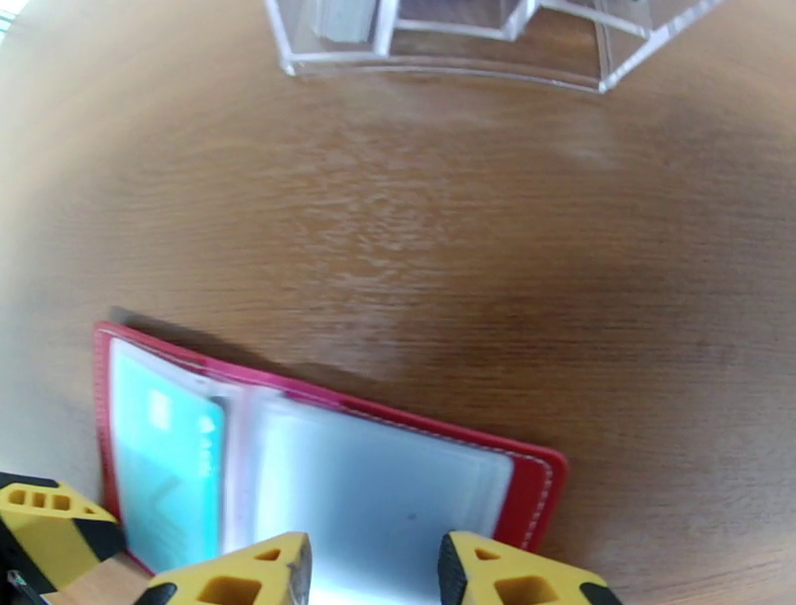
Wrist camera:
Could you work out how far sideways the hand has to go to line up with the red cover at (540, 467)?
0.035 meters to the right
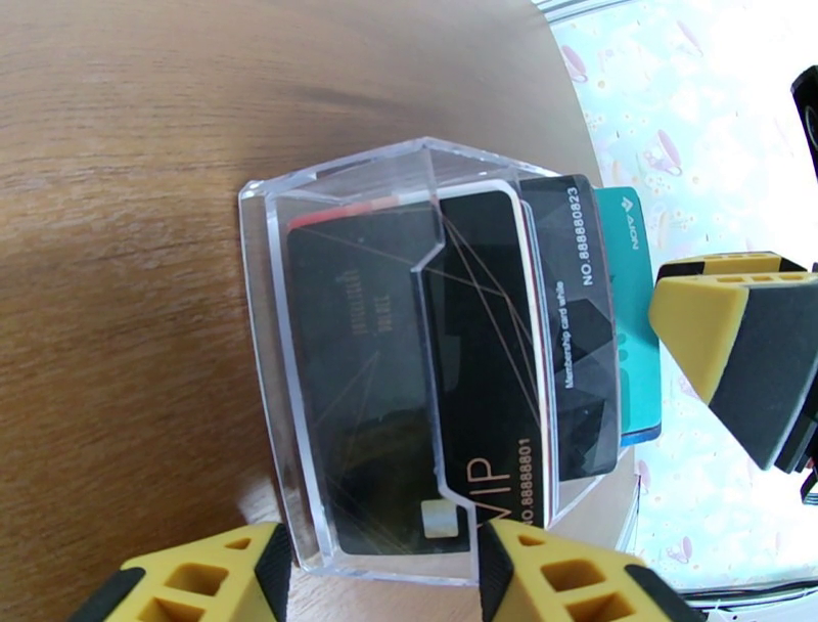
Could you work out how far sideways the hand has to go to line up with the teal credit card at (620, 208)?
0.073 meters to the right
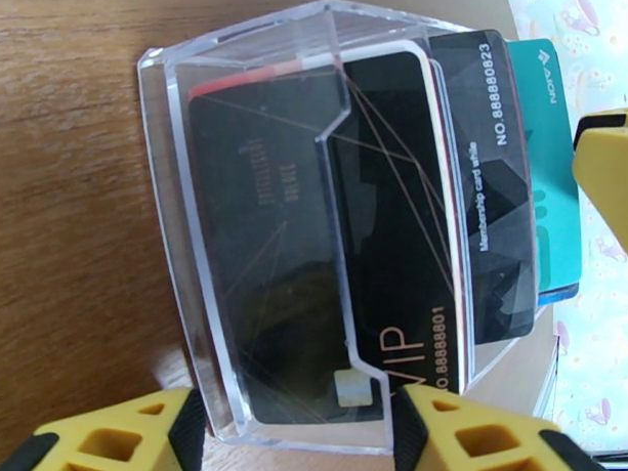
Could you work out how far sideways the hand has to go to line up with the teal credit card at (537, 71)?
0.068 meters to the right
